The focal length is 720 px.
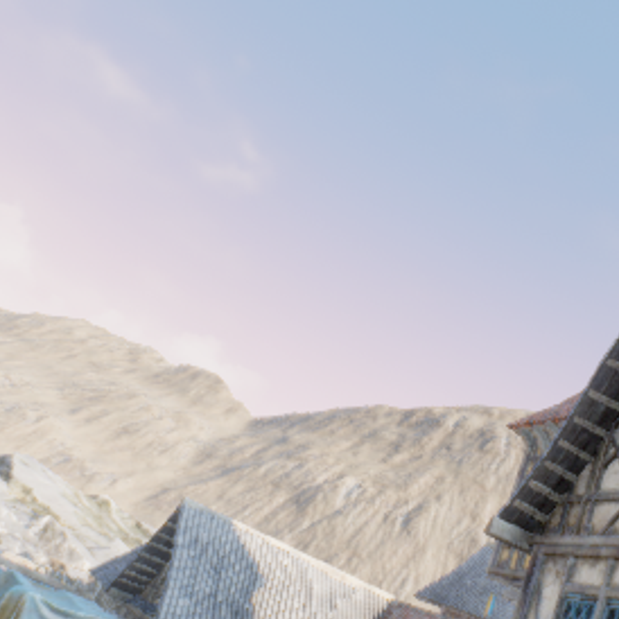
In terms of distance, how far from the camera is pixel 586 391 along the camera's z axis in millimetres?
9316

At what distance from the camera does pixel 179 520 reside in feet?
68.3

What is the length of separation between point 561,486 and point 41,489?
38.3 meters

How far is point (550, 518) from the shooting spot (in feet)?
32.5

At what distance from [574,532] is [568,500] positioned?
609mm

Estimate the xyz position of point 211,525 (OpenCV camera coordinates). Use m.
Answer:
(-2.52, 6.09, 21.32)

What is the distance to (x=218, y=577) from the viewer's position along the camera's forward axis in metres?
20.3

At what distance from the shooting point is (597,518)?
28.8 ft

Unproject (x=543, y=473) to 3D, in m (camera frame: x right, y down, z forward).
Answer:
(3.32, 2.30, 9.75)

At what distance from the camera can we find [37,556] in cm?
3331

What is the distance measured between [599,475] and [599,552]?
116 cm

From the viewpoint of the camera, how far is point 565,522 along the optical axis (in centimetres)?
945

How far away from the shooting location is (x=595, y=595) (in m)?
8.01

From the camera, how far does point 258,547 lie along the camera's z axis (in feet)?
71.5

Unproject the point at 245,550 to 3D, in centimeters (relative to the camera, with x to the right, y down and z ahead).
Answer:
(-159, 687, 2142)
